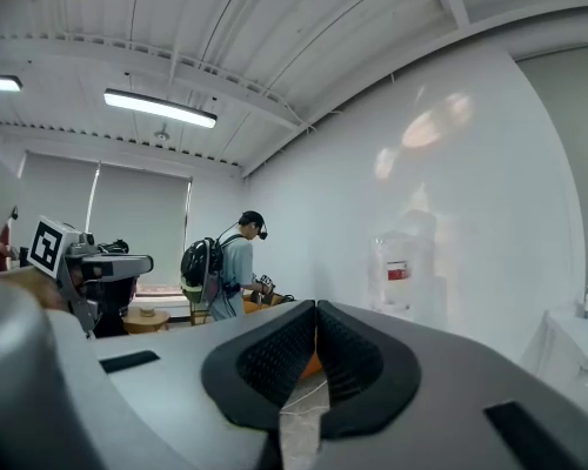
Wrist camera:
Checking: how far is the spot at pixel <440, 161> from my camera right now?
Roughly 82.3 cm.
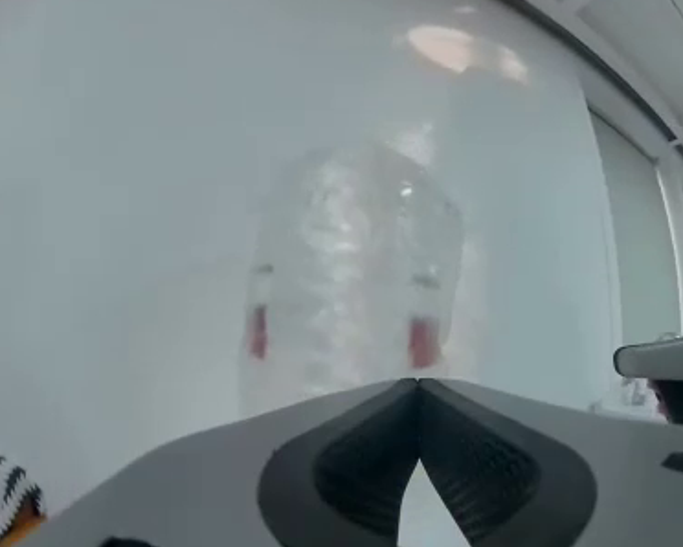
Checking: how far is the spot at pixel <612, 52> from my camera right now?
Roughly 77.1 cm.
